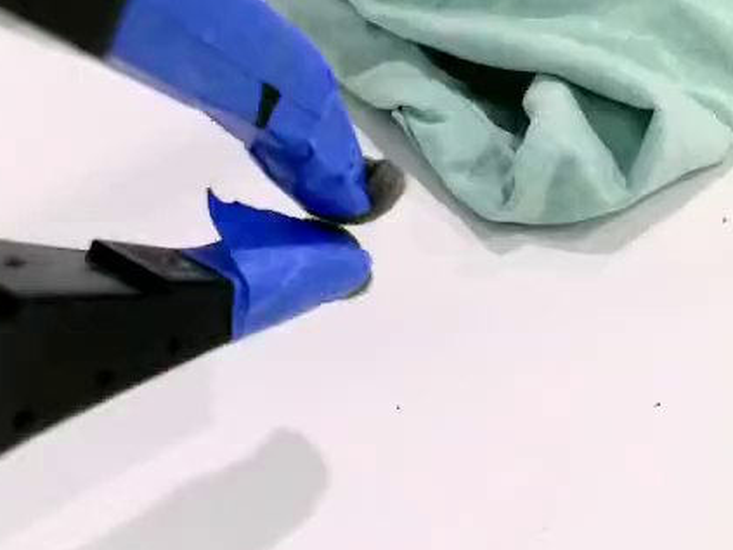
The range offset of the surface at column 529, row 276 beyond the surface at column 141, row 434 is 33 mm.
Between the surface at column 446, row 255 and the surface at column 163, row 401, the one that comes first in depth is the surface at column 163, row 401.
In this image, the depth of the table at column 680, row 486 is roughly 146 mm.
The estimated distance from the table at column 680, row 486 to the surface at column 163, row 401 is 109 mm.
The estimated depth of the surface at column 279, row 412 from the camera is 164 mm.
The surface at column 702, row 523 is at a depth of 140 mm.
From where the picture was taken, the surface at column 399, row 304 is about 188 mm away.
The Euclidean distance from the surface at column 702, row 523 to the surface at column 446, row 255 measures 94 mm.
